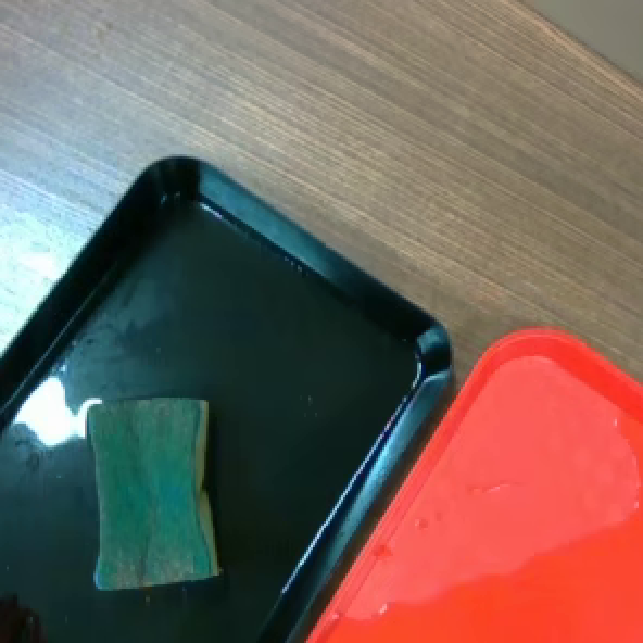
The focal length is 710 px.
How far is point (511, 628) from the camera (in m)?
0.404
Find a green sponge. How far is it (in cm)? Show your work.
Position in the image: (146, 433)
Endpoints: (145, 400), (159, 584)
Span in the image = sqrt((159 - 145)^2 + (584 - 400)^2) = 185 px
True span ≈ 9.0 cm
Depth = focal length * true span / span in the image = 710 * 9.0 / 185 = 34.5 cm
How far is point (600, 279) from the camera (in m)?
0.448
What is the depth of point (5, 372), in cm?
34.2
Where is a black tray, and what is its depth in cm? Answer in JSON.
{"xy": [209, 307], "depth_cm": 38.6}
